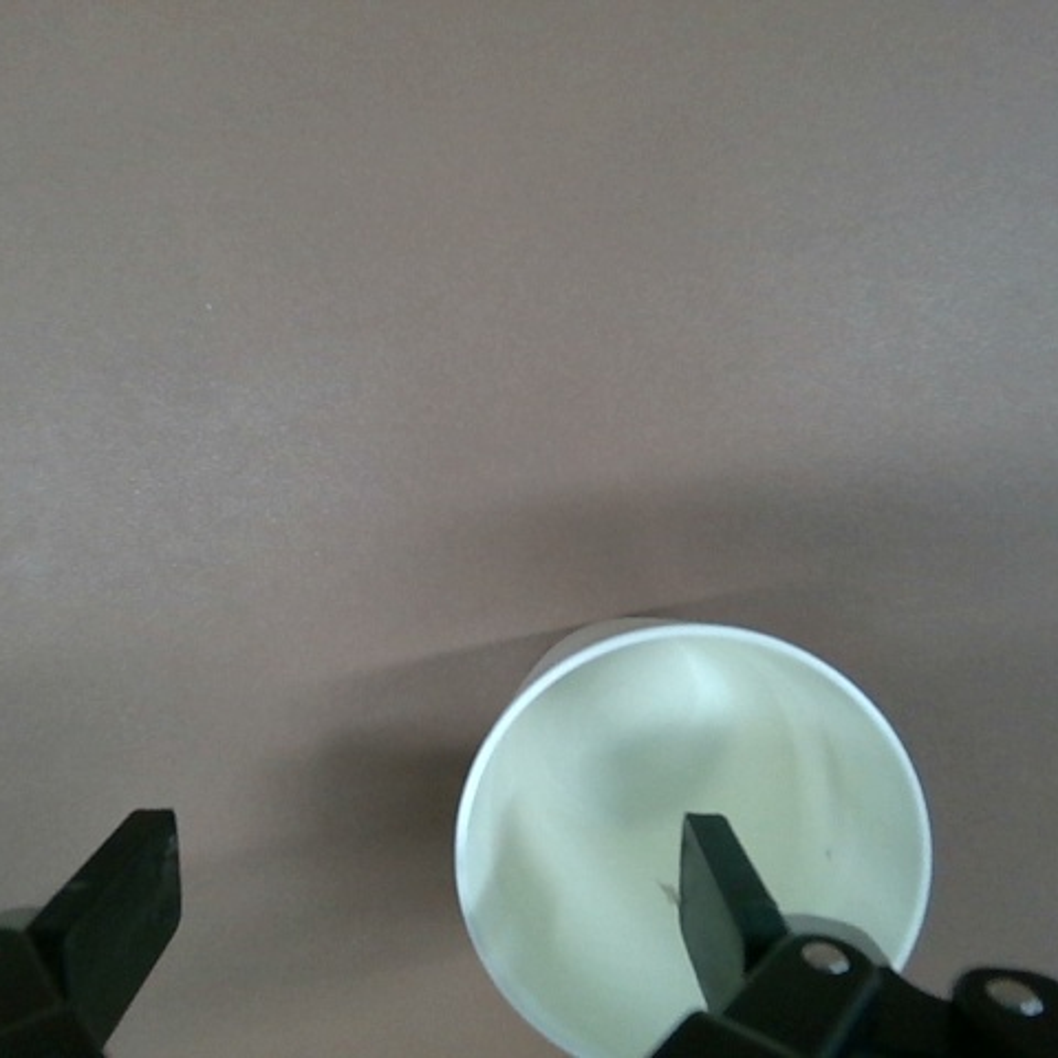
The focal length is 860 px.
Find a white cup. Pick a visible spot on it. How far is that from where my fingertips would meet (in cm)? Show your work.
Where the fingertips would meet: pixel (429, 861), depth ≈ 16.4 cm
White cup: pixel (640, 726), depth ≈ 22.0 cm
Ahead = object depth - fingertip depth = 22.0 - 16.4 = 5.6 cm
Right of the fingertips ≈ 5.1 cm
Down from the fingertips ≈ -1.4 cm
Total distance = √(ahead² + right² + down²) = √(5.6² + 5.1² + (-1.4)²) = 7.7 cm
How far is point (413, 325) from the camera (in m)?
0.219
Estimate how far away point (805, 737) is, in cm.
18.6
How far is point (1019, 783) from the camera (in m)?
0.223
